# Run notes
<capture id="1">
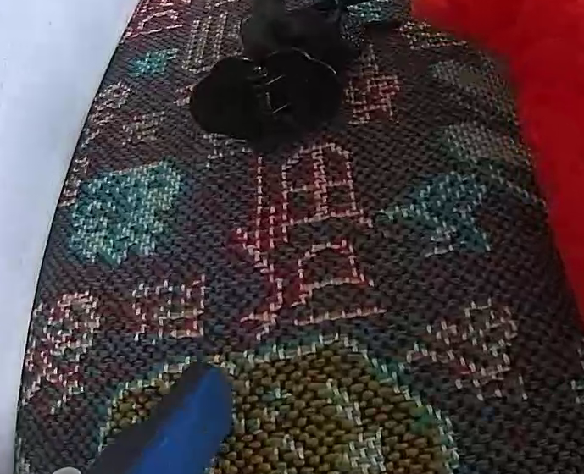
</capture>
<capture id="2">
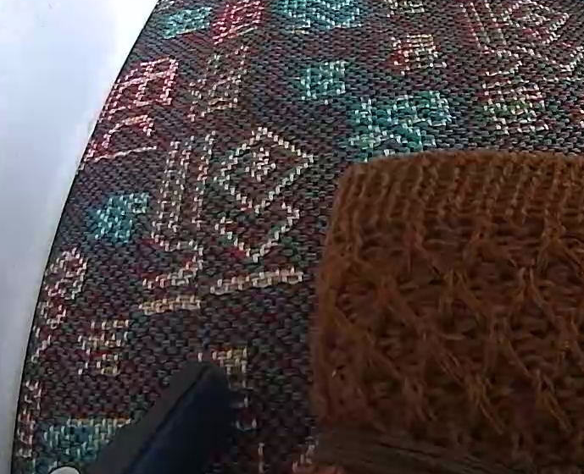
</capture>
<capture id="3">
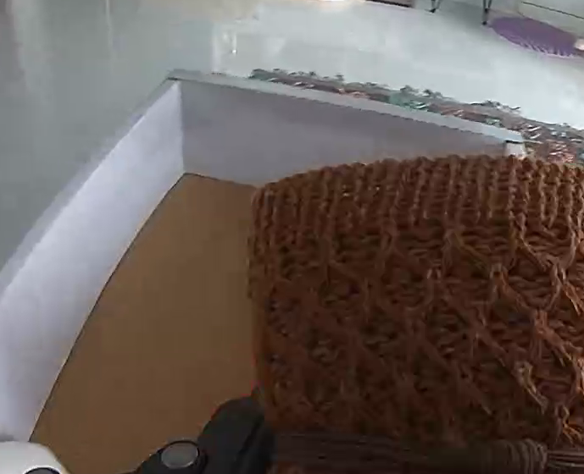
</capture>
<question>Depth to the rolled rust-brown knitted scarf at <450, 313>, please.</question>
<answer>about 3.1 inches</answer>
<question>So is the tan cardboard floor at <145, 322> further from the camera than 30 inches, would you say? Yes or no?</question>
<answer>no</answer>
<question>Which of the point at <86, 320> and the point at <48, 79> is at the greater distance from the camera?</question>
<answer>the point at <48, 79></answer>
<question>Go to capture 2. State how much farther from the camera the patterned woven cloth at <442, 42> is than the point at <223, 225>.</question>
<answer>about 0.9 inches</answer>
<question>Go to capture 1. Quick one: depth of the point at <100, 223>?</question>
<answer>about 6.5 inches</answer>
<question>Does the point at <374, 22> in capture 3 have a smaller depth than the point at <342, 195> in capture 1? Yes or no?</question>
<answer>no</answer>
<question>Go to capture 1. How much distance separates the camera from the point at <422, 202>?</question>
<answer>about 5.7 inches</answer>
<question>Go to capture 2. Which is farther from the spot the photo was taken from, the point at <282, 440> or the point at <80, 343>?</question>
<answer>the point at <80, 343></answer>
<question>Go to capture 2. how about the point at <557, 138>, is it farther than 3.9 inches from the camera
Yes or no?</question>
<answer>yes</answer>
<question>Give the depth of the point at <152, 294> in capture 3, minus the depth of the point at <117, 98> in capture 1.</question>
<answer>7.7 inches</answer>
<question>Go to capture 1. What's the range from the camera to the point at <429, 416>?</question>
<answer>about 4.3 inches</answer>
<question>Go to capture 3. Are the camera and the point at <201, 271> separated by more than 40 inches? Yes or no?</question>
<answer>no</answer>
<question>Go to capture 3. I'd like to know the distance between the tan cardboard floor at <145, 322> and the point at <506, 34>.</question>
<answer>about 93.2 inches</answer>
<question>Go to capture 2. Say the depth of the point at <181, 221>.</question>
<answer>about 6.0 inches</answer>
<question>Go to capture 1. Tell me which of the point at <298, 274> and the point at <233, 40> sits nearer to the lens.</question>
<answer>the point at <298, 274></answer>
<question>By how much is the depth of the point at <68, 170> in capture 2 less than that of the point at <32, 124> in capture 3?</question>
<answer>57.3 inches</answer>
